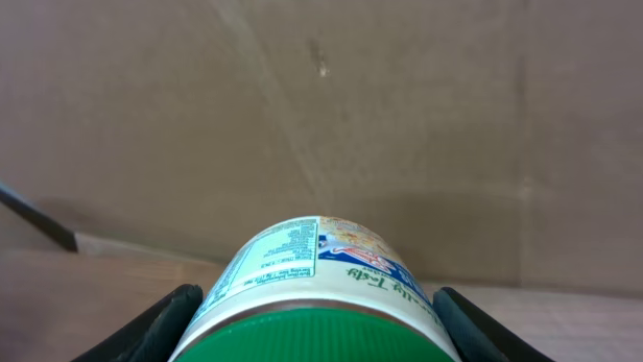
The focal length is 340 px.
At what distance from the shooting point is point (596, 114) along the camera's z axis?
0.162 metres

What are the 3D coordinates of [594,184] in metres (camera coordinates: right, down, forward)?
(0.156, 0.002, 0.192)

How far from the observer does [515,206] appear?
0.726ft

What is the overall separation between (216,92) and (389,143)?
0.395ft

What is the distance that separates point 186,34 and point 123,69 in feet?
0.237

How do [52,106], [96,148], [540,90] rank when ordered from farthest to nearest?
[96,148] → [52,106] → [540,90]

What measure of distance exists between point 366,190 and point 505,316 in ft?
0.498

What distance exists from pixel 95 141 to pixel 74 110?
0.128 ft

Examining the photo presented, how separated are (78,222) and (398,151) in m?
0.559

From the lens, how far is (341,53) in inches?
7.04

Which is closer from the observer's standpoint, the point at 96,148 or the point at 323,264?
the point at 323,264

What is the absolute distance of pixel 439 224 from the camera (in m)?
0.258

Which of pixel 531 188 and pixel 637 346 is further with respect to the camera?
pixel 637 346

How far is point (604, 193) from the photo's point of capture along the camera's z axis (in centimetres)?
19.4

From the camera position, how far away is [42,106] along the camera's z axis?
0.314 meters

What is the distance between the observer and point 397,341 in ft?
0.201

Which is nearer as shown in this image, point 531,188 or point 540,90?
point 540,90

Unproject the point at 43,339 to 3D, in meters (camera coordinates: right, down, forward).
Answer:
(-0.369, 0.211, 0.445)

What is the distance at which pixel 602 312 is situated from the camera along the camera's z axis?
9.72 inches

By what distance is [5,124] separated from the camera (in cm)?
36.7

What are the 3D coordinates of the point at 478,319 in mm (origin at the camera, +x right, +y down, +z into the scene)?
(34, 30, 72)

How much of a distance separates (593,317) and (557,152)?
0.149 meters

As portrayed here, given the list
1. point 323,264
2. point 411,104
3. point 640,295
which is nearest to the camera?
point 323,264
